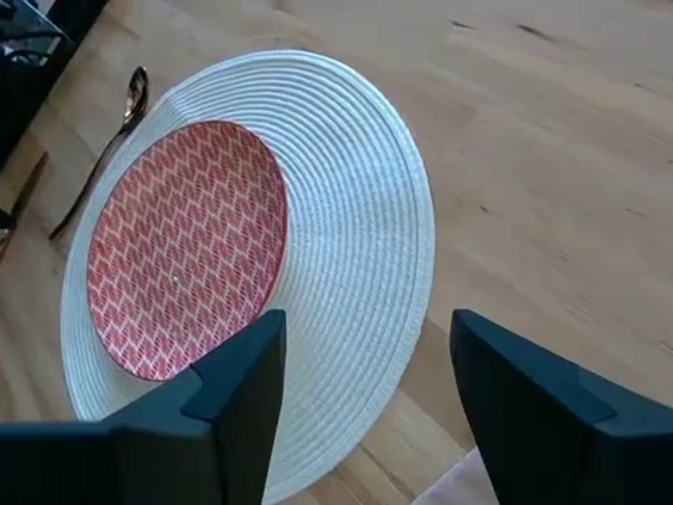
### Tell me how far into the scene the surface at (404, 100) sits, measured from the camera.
Around 32.4 cm.

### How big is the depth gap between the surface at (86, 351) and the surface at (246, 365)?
Around 33.1 cm.

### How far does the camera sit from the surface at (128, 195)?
Around 41.1 cm.

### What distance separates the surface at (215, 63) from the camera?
Around 43.1 cm.

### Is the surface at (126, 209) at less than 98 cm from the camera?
Yes.

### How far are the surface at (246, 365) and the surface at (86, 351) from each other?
Around 39.8 cm.

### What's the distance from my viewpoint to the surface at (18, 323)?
Around 47.0 cm.

